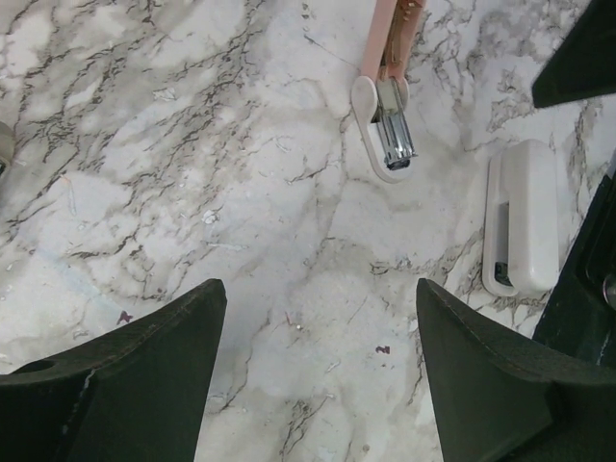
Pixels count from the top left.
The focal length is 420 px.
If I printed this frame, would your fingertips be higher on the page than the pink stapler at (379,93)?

No

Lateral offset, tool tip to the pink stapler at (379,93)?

3.2cm to the right

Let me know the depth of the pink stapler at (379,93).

Around 24.9cm

